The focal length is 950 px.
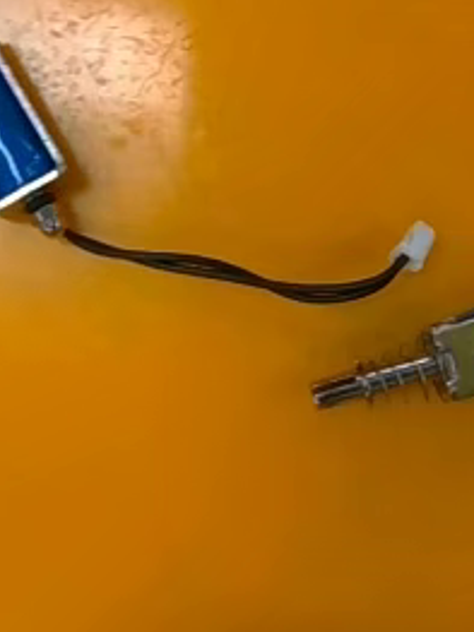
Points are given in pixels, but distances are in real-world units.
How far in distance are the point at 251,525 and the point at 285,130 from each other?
7.5 centimetres

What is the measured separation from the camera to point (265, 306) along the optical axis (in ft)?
0.588

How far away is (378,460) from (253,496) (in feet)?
0.082

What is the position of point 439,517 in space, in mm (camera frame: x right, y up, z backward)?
(39, -39, -183)

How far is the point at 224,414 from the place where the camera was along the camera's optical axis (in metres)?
0.181

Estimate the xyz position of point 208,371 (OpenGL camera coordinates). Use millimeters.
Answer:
(-5, -11, -180)

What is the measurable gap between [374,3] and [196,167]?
0.044 m

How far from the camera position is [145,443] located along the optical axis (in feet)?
0.593

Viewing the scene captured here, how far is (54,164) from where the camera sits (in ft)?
0.540

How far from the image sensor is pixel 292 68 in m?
0.176

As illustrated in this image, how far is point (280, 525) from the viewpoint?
18.3 cm

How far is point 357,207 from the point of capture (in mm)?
178

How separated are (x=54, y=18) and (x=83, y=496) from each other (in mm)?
90

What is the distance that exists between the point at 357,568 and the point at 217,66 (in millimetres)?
100

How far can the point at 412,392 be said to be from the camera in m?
0.181

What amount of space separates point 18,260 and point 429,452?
0.086m

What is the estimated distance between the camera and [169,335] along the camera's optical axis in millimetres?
179

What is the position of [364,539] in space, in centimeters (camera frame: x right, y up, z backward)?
(2.5, -4.4, -18.3)
